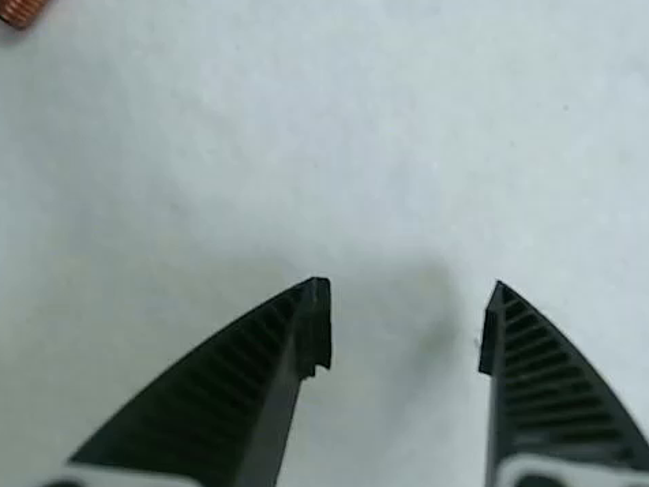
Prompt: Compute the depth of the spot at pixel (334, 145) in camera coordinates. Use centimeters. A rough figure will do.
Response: ~15cm

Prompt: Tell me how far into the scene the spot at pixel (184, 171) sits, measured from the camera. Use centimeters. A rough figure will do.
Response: ~16cm

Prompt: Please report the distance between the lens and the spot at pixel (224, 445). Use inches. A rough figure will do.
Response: ~4in

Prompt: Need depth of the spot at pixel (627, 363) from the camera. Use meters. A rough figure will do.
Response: ~0.15m

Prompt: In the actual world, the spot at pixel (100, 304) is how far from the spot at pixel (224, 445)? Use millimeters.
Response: ~81mm

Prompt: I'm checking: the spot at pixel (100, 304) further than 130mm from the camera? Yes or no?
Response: yes

